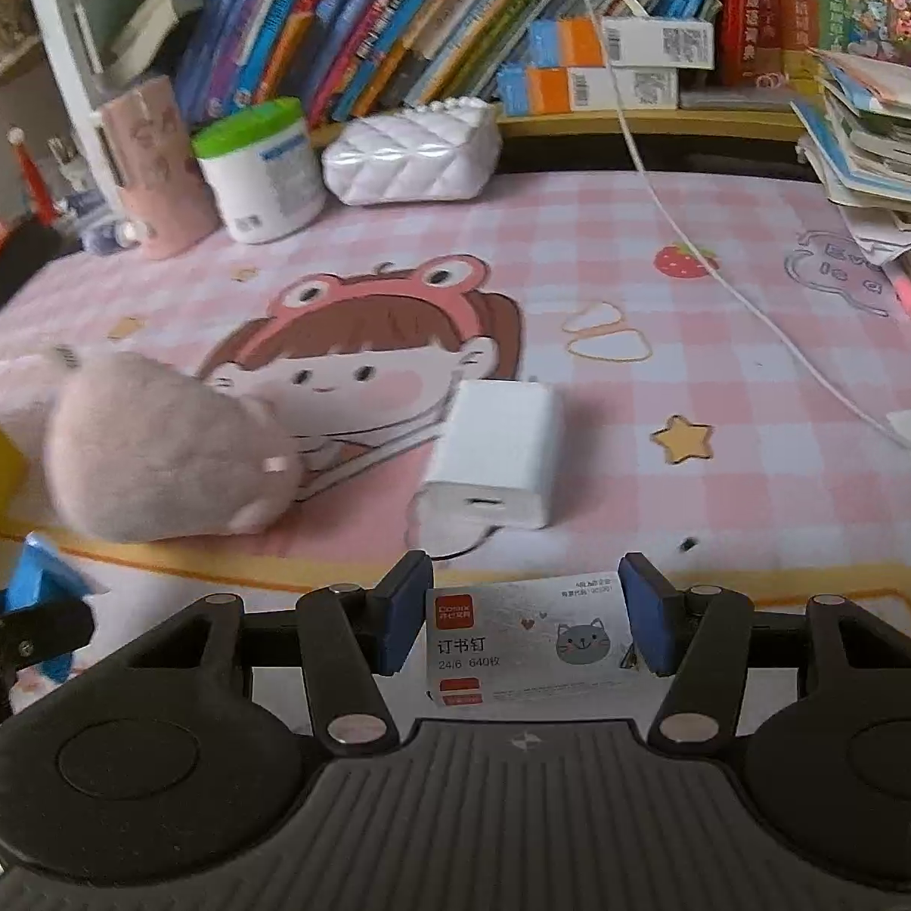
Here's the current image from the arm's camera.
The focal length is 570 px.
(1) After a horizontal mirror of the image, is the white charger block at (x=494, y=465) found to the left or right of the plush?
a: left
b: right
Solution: a
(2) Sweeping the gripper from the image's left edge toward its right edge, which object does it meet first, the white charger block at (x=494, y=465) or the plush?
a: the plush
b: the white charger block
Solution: a
